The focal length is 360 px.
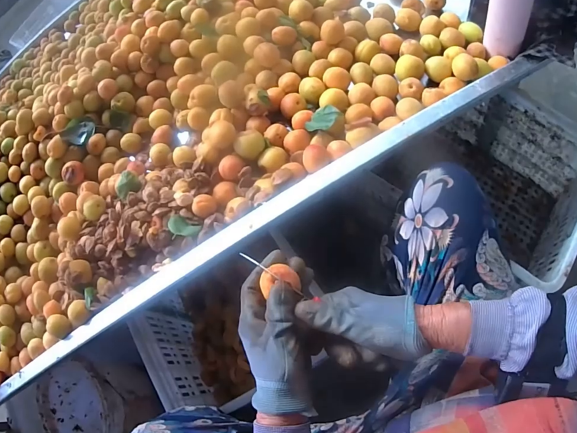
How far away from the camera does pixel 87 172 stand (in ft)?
1.894

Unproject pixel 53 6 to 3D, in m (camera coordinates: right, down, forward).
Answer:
(-1.278, -1.114, 1.389)

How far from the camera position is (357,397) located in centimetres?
85.6

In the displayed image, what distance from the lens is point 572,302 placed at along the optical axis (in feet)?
0.778

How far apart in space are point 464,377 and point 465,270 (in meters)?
0.125

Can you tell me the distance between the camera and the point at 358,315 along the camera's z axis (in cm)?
30.3

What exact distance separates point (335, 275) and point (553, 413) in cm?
71.0

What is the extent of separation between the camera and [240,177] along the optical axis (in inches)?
18.67

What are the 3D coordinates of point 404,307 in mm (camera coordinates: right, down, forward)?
(100, 78, 296)

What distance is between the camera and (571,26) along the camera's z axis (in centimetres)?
39.7

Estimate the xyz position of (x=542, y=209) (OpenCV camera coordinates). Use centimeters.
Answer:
(64.1, -2.1, 75.8)

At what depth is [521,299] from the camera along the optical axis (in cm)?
26.6

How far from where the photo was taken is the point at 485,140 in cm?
81.2

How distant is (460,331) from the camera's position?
0.278 meters
